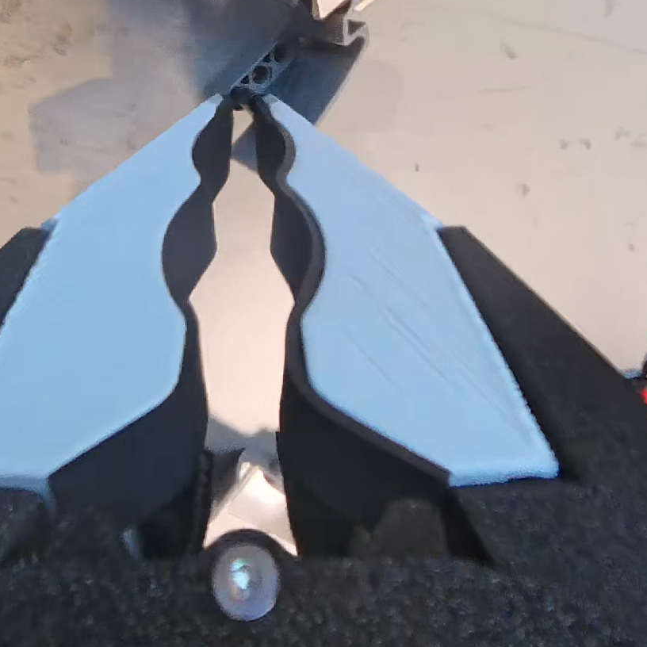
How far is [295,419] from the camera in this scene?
0.080 m

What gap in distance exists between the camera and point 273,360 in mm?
210

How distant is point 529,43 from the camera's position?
190 mm

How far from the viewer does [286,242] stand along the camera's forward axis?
0.106 metres

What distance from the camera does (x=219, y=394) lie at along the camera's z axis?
0.208 meters

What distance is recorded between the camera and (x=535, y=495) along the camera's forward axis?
0.071 m
